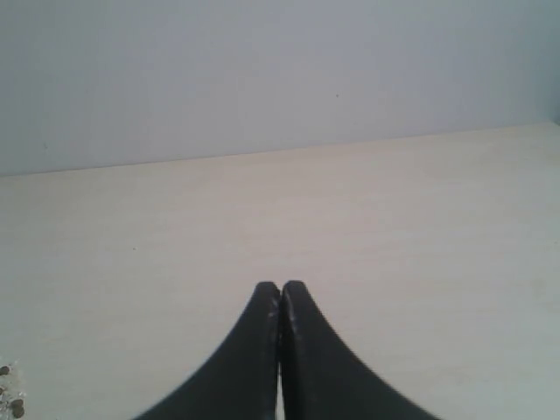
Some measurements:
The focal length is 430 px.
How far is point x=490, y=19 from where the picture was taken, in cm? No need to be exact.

59 cm

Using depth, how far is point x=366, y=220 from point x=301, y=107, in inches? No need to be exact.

9 in

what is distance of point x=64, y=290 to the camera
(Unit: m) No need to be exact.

0.43 m

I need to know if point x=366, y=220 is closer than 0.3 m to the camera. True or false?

false

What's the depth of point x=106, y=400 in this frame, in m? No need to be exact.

0.32 m

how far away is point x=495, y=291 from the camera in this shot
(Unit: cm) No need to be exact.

38 cm

